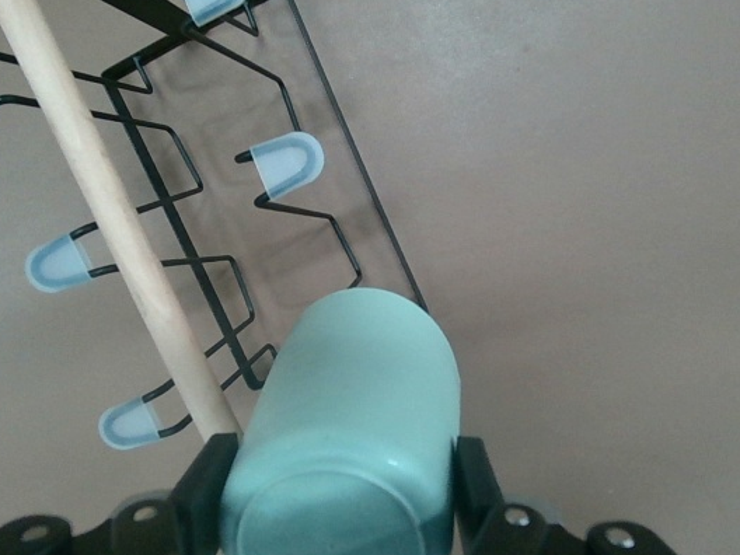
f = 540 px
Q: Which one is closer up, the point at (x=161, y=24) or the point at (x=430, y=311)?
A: point at (x=161, y=24)
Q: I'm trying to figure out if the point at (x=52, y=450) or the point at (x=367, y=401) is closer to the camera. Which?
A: point at (x=367, y=401)
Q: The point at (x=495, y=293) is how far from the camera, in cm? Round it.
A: 35
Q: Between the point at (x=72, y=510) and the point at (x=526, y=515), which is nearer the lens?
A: point at (x=526, y=515)
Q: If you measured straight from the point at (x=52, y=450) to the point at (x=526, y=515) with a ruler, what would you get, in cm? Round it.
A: 42
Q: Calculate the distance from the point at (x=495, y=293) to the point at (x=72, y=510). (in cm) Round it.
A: 36
